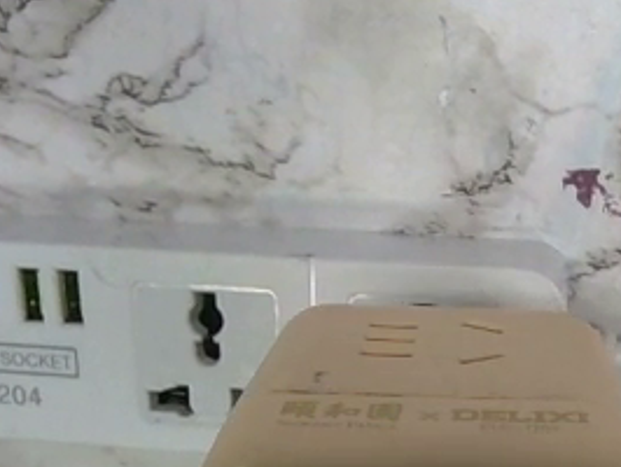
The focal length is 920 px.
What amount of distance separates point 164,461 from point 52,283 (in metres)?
0.064

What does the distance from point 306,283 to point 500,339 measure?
0.073 metres

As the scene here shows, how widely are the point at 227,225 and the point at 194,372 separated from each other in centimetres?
4.2

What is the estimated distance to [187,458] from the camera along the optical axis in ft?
0.836

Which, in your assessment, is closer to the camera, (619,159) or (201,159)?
(619,159)

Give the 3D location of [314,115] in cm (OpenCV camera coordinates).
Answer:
(0.2, -2.8, 23.0)

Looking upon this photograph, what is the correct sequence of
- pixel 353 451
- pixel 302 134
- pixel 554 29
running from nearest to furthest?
pixel 353 451 → pixel 554 29 → pixel 302 134

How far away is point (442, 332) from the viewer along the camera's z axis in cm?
14.2

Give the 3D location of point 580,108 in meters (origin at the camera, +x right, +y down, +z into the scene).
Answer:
(0.063, -0.030, 0.213)

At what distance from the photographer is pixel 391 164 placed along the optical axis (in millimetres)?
227

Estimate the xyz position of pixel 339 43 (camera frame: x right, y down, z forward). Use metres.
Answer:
(0.008, -0.044, 0.226)

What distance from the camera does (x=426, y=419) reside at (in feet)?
0.370

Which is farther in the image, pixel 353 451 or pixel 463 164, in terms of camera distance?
pixel 463 164

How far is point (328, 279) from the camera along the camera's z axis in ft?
0.670

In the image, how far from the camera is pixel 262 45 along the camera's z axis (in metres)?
0.231

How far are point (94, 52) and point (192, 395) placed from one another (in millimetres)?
87

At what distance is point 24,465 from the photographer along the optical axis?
0.885 feet

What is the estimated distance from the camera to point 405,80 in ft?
0.731

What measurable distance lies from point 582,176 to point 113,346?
11.6cm

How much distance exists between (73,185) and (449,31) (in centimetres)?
10.3

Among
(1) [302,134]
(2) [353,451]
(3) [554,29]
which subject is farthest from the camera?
(1) [302,134]

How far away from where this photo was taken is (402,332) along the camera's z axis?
14.3 centimetres

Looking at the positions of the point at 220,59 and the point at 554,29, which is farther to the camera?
the point at 220,59
